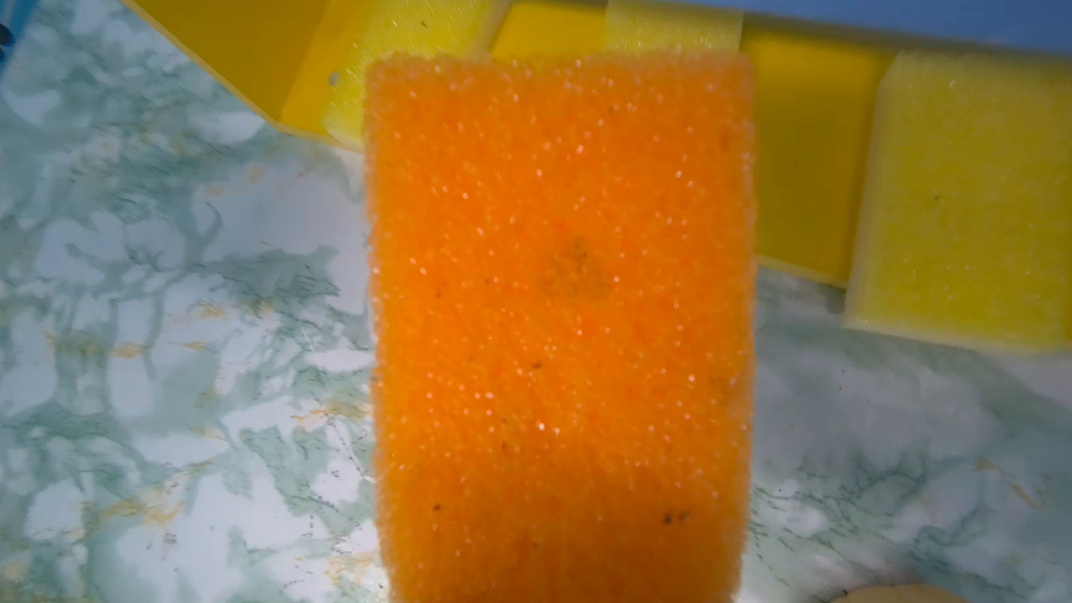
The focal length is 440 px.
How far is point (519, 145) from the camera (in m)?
0.07
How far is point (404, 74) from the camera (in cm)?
7.4
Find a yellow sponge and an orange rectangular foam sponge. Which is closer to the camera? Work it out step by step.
Yellow sponge: pixel (430, 18), depth: about 24.1 cm
Orange rectangular foam sponge: pixel (560, 192), depth: about 7.2 cm
Depths: 7.2 < 24.1
Closer: orange rectangular foam sponge
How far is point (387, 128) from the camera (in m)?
0.07
